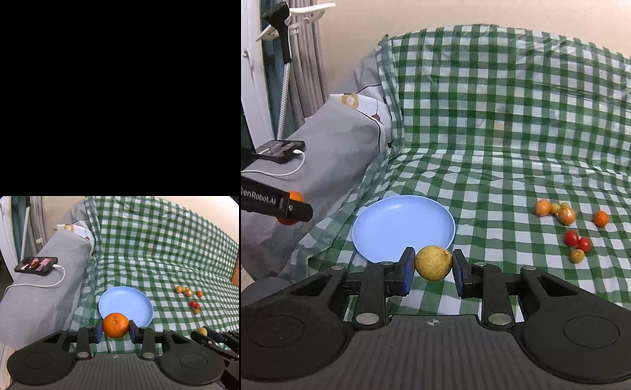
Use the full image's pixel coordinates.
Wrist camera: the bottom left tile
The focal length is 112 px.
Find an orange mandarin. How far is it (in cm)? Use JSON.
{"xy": [115, 325], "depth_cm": 12.8}
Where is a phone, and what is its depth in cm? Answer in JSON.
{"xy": [36, 265], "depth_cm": 25.2}
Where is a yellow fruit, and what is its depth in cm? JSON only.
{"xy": [202, 331], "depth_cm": 14.4}
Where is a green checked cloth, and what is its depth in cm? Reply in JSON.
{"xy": [164, 255], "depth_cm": 65.9}
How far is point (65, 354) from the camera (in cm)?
5.6
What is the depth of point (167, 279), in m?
0.549
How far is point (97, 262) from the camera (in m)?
0.577
